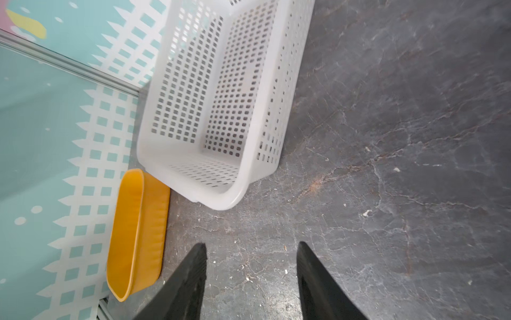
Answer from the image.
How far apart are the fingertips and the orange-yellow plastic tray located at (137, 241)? 351 millimeters
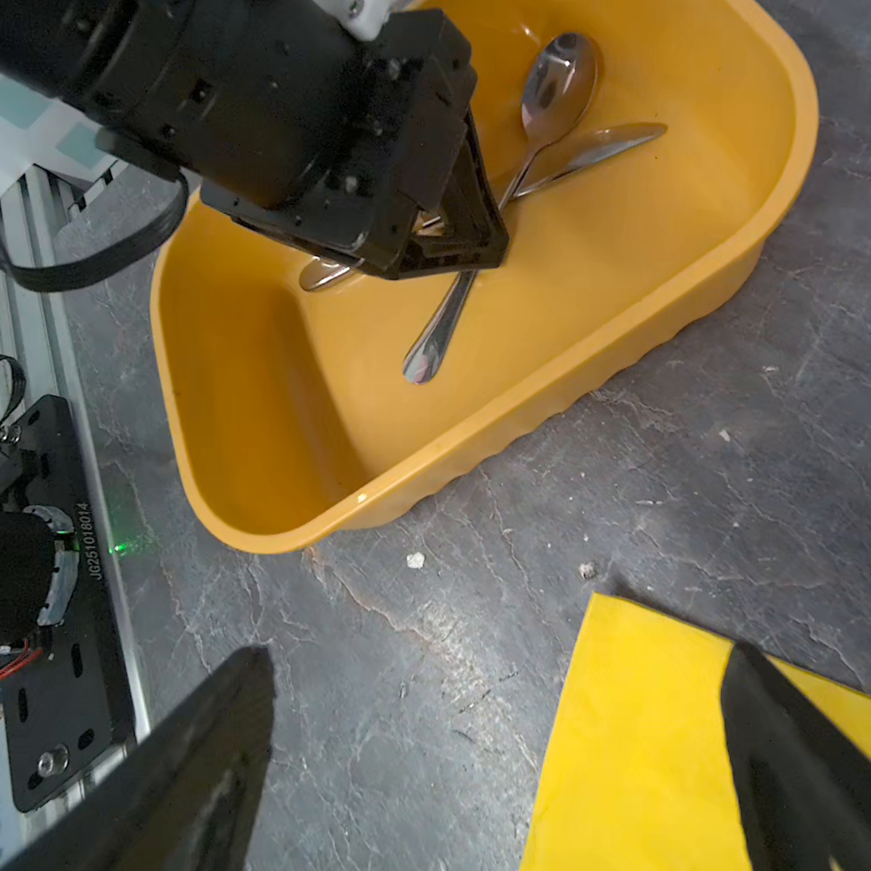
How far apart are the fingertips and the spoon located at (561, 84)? 234 millimeters
